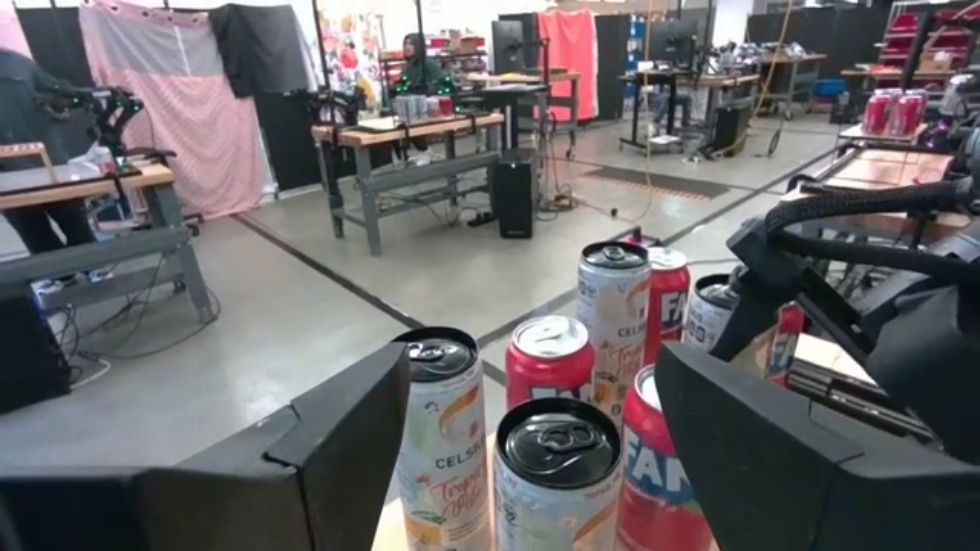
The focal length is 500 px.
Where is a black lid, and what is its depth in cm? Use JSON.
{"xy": [556, 433], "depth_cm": 21.8}
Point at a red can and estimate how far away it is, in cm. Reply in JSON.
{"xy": [548, 360], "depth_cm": 33.0}
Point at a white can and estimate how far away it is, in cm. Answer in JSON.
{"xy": [444, 482], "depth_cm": 28.2}
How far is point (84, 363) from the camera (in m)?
2.452
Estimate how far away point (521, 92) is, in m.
3.935
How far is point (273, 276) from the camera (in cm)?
333.6
